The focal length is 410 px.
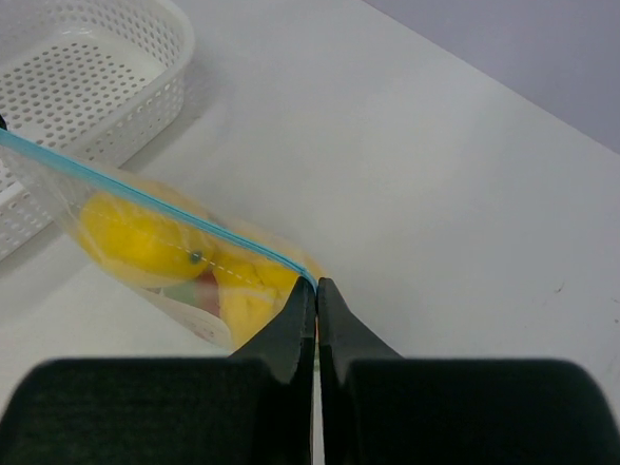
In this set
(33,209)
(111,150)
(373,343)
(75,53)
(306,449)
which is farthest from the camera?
(75,53)

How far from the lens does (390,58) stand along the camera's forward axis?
528mm

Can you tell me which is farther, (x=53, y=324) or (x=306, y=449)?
(x=53, y=324)

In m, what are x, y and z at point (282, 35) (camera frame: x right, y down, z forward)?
(-0.035, -0.252, 0.527)

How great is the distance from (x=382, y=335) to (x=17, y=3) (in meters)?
0.50

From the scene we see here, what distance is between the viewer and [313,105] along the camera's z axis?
0.48 metres

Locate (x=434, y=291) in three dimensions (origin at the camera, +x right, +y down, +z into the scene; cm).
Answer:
(11.9, 5.6, 39.0)

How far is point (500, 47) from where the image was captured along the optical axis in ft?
1.60

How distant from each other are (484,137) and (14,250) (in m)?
0.49

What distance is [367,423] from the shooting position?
0.105ft

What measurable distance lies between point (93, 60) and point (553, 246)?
0.55 meters

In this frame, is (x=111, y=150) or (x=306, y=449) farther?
(x=111, y=150)

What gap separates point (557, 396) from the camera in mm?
32

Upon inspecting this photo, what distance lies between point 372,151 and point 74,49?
0.36 m

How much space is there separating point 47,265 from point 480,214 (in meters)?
0.42

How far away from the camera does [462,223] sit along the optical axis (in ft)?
1.40

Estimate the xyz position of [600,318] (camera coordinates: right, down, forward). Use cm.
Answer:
(28.6, 8.5, 39.4)

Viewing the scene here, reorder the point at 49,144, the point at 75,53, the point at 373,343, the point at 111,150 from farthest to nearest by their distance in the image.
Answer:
1. the point at 75,53
2. the point at 49,144
3. the point at 111,150
4. the point at 373,343

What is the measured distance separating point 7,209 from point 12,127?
163 mm

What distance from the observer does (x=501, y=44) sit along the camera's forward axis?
485mm

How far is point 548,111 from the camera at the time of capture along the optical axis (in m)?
0.50

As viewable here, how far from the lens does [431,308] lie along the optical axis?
0.38 m

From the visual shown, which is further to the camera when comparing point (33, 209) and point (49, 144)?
point (49, 144)
